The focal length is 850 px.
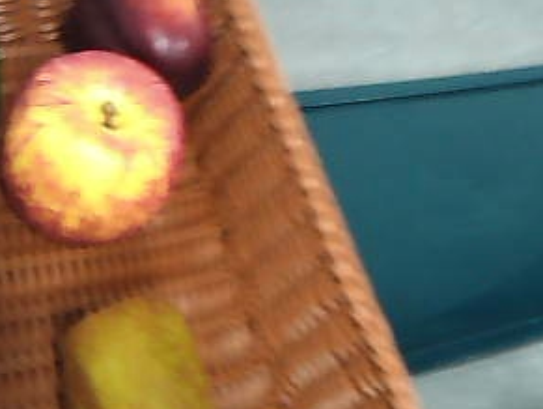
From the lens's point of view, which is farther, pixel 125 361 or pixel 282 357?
pixel 282 357

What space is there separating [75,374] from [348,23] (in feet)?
0.944

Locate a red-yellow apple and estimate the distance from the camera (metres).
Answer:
(94,144), 0.320 metres

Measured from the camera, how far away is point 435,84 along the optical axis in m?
0.501

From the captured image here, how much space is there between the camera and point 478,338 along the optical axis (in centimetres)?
42.1

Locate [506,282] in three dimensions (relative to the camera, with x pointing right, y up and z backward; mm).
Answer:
(125, -41, -443)

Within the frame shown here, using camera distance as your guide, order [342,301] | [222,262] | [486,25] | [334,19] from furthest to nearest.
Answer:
[486,25]
[334,19]
[222,262]
[342,301]

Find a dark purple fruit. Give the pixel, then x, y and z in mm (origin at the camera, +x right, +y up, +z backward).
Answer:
[146,14], at (-52, 79, -365)

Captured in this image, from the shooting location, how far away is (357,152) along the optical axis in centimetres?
45.8

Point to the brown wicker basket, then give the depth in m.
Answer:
[348, 325], 0.340 m

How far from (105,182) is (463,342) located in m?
0.200

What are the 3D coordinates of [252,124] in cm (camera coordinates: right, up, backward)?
(-0.8, 3.6, -38.6)

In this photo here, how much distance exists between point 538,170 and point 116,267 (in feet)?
0.846

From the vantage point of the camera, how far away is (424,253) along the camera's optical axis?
1.434 ft

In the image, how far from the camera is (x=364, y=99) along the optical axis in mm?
476

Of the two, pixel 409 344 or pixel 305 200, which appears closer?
pixel 305 200

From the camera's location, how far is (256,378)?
36.7 cm

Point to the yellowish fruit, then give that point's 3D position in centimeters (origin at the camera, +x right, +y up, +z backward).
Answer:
(135,389), at (-4.8, -6.5, -29.7)

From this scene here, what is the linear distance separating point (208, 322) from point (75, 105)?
0.111 m

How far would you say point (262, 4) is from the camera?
0.491m

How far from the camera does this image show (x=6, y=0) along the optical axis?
1.308 ft
